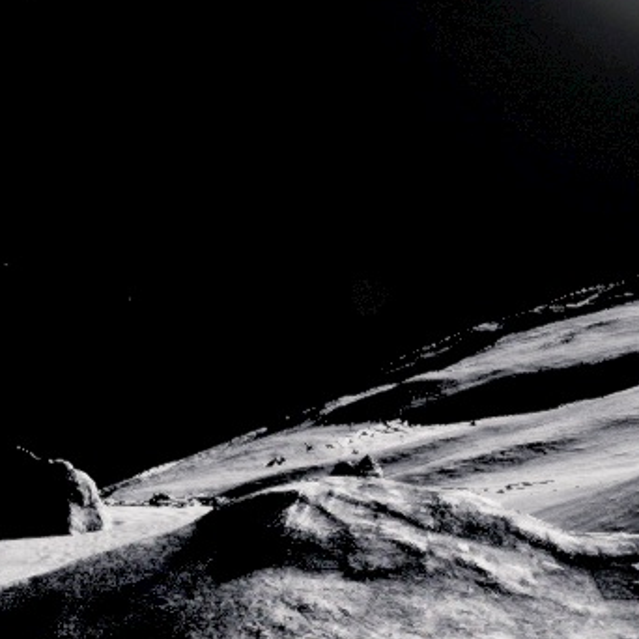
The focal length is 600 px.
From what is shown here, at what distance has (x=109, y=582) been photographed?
17.9ft

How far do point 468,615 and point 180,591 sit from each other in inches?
95.2

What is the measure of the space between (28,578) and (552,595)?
5.82 metres

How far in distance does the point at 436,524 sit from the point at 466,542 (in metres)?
0.39

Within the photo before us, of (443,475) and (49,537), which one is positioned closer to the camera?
(49,537)

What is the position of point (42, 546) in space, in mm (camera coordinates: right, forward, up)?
(-6996, 13795, -5785)

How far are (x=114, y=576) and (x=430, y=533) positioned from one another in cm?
320

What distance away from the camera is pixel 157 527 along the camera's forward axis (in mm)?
17067

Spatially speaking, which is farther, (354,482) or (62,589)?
(354,482)

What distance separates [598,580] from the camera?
208 inches

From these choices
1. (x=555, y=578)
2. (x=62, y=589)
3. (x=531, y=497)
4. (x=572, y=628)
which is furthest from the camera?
(x=531, y=497)

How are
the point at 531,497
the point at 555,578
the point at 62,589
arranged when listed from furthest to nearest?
1. the point at 531,497
2. the point at 62,589
3. the point at 555,578

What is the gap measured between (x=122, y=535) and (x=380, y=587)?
13037 millimetres

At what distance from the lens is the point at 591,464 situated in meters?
49.0

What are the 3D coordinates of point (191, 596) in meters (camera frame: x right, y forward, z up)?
(-1.09, 4.67, -2.38)

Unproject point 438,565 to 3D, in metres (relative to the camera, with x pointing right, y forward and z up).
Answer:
(1.03, 5.00, -2.19)

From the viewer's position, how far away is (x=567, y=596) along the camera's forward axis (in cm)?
487

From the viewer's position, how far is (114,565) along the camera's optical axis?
5880mm

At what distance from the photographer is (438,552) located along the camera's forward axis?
5204mm

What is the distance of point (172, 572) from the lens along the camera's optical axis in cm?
524

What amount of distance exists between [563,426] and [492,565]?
237 feet

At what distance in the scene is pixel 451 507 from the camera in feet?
20.5

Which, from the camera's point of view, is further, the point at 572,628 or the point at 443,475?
the point at 443,475
